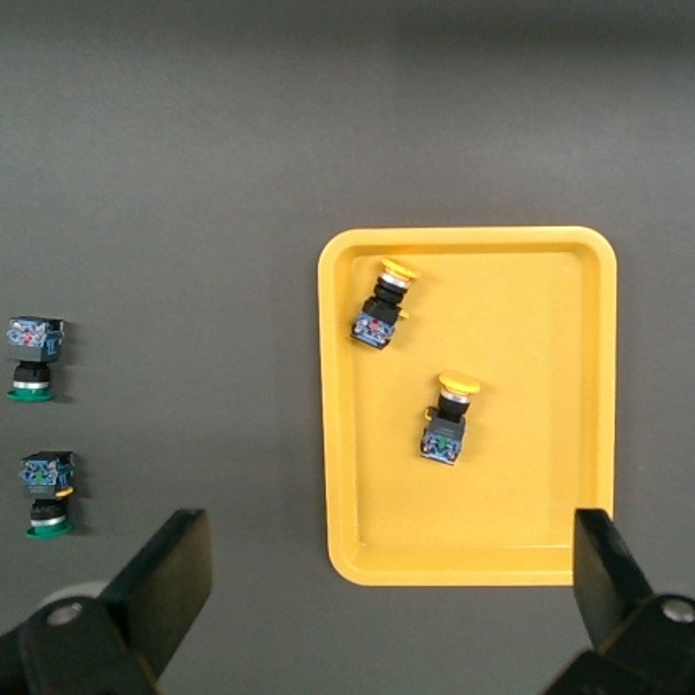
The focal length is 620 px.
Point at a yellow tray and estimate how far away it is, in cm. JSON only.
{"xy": [509, 305], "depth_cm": 57.9}
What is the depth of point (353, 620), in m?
0.62
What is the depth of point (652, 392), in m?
0.58
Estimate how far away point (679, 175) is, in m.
0.56
